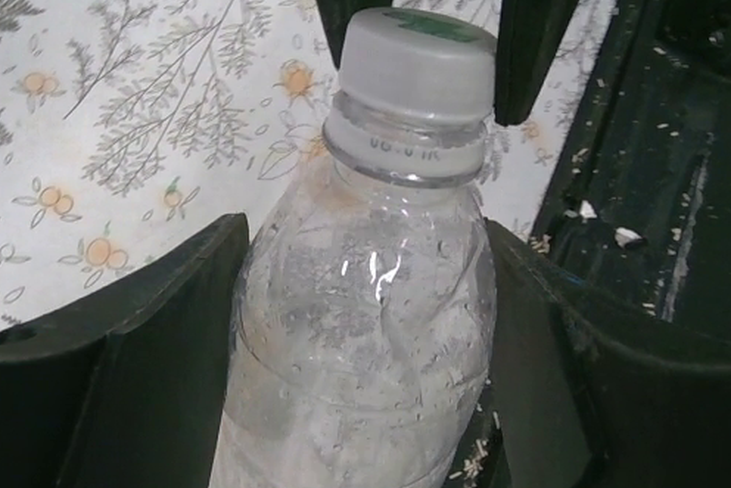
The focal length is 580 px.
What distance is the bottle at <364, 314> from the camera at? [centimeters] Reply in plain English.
Looking through the camera, the bottle at <364, 314> is about 11 centimeters away.
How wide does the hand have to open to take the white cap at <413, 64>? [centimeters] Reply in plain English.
Measured across, the white cap at <413, 64> comes to 3 centimeters.
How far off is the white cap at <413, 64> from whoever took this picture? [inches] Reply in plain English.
Seen from the camera, the white cap at <413, 64> lies at a depth of 4 inches.
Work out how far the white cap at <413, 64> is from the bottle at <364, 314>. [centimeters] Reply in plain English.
The distance of the white cap at <413, 64> from the bottle at <364, 314> is about 5 centimeters.
